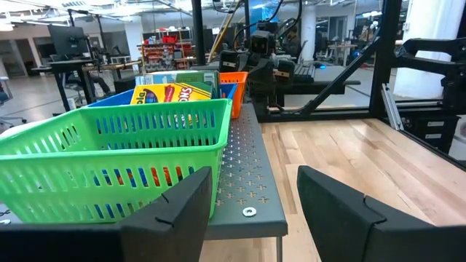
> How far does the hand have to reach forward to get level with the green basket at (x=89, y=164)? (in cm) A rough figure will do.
To be level with the green basket at (x=89, y=164), the gripper must still advance 2 cm.
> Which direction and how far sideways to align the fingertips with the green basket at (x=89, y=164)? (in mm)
The lateral shift required before the jaws line up with the green basket at (x=89, y=164) is 93 mm left.
